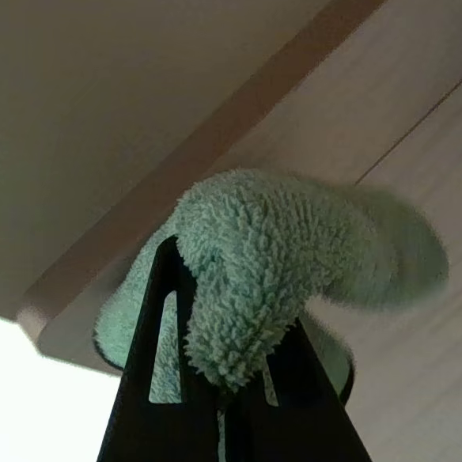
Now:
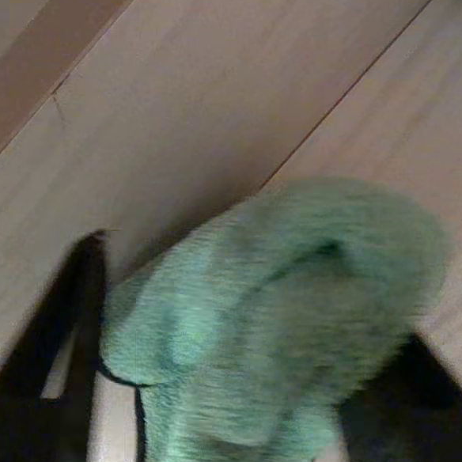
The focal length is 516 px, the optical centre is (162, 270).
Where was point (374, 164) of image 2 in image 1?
[439, 175]
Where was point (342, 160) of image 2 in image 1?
[414, 171]
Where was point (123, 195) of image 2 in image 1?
[289, 168]
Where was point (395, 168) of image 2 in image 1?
[454, 179]
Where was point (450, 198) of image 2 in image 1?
out of view
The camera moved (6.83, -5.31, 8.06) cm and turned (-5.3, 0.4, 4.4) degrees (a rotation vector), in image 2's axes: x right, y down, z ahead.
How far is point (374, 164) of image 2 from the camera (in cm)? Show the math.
Match in image 1: (439, 175)
Lens distortion: small
With the camera's turn undone = (439, 175) rotated by (5.3, -0.4, -4.4) degrees = (431, 104)
Disparity in y = 104 - 164 = -60 px
Pixels from centre = 104 - 270 = -166 px
Depth = (focal length * move down - pixels from centre * move ahead) / disparity = (516 * (-5.31) - (-166) * 8.06) / (-60) = (-2739.96 - (-1337.96)) / (-60) = -1402 / (-60) = 23.4 cm
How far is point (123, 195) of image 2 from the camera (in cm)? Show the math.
Match in image 1: (289, 168)
Lens distortion: small
With the camera's turn undone = (289, 168) rotated by (5.3, -0.4, -4.4) degrees = (278, 108)
Disparity in x = 278 - 123 = 155 px
Pixels from centre = 278 - 162 = 116 px
Depth = (focal length * move right - pixels from centre * move ahead) / disparity = (516 * 6.83 - 116 * 8.06) / 155 = (3524.28 - 934.96) / 155 = 2589.32 / 155 = 16.7 cm
